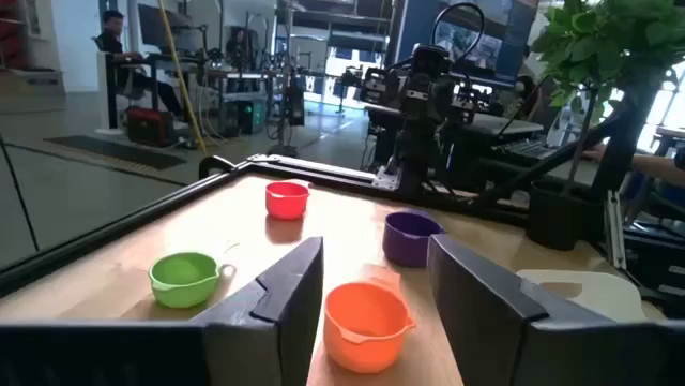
how far is pixel (154, 104) from pixel (421, 157) in real life
Round it.
About 399 cm.
Tell me the distance from the viewpoint to pixel (490, 191). Round it.
About 74 cm.
How do pixel (660, 204) and pixel (154, 104) compare, which is closer to the camera?
Pixel (660, 204).
